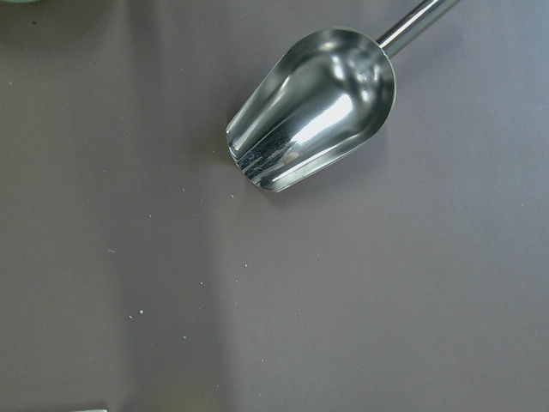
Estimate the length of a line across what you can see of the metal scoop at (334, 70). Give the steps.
Actual span ≈ 9.2 cm
Edge pixels: (302, 38), (385, 121)
Span in the image = √((385 - 302)² + (121 - 38)²) = 117 px
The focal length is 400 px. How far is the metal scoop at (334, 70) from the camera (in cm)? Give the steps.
Depth = focal length · actual span / span in the image = 400 · 9.2 / 117 = 31.5 cm
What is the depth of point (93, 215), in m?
0.355
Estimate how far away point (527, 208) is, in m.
0.352
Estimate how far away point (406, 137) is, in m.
0.352
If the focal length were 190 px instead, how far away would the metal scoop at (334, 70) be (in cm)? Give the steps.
Depth = focal length · actual span / span in the image = 190 · 9.2 / 117 = 14.9 cm
